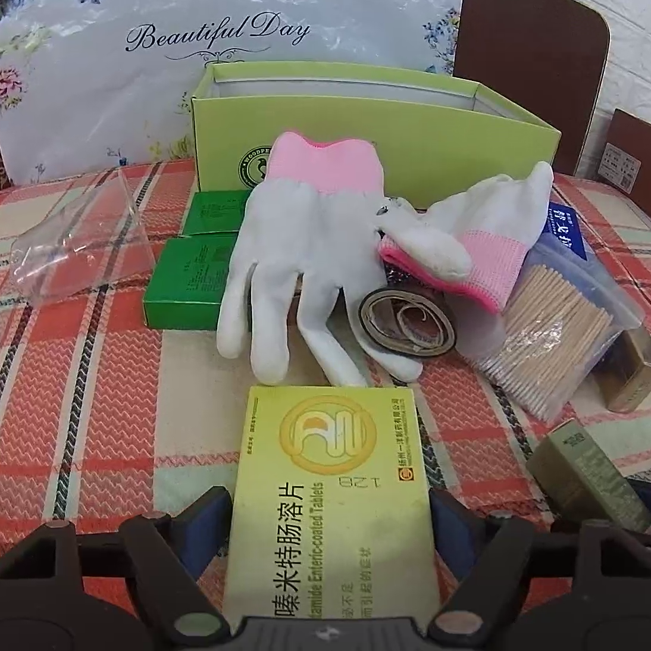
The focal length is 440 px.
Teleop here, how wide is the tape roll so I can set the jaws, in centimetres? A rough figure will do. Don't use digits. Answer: Three centimetres
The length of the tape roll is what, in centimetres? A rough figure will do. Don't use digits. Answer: Four centimetres
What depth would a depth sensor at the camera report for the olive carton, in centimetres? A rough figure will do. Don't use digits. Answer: Fifteen centimetres
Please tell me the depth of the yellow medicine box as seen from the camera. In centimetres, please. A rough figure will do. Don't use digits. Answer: Fifteen centimetres
